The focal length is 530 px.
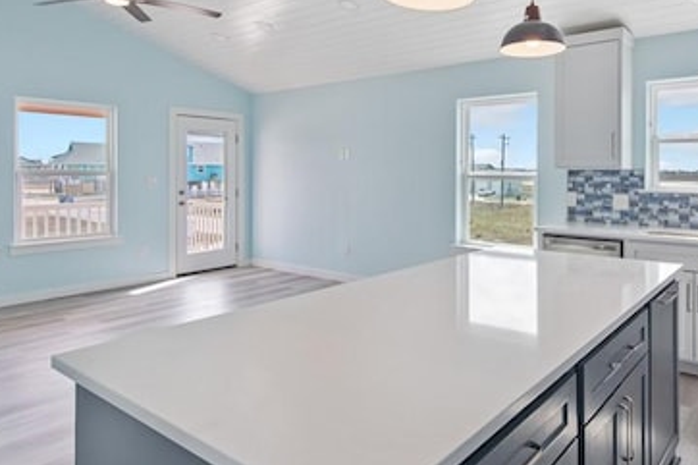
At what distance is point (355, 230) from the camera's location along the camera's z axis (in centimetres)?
623

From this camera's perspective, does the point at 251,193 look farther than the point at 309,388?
Yes

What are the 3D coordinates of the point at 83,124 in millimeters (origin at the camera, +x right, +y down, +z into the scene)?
(-2739, -1193, 6179)

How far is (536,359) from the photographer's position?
1157 millimetres

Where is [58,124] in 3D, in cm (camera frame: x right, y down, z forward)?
(-291, -116, 603)

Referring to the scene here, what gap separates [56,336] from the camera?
188 inches

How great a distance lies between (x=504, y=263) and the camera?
2354 millimetres

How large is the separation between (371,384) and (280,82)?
602cm

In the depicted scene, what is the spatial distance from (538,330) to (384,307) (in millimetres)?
523

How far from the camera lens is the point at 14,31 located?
5582mm

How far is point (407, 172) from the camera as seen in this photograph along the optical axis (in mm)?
5606

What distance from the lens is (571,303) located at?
1.63m

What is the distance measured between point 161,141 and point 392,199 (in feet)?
9.49

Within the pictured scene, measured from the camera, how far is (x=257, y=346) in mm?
1414

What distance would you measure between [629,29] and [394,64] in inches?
94.9

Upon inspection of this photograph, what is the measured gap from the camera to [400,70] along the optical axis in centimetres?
546

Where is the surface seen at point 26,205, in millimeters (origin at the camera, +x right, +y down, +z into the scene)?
(-3116, -315, 5956)

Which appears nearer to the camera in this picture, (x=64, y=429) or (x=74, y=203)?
(x=64, y=429)

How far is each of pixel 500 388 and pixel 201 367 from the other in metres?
0.66

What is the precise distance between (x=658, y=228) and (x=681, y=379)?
110 centimetres

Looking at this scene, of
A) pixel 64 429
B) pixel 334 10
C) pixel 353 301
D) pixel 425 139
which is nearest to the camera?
pixel 353 301

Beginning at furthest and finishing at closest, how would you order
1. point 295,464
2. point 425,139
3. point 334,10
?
point 425,139 > point 334,10 > point 295,464

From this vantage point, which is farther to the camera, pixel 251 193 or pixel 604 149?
pixel 251 193
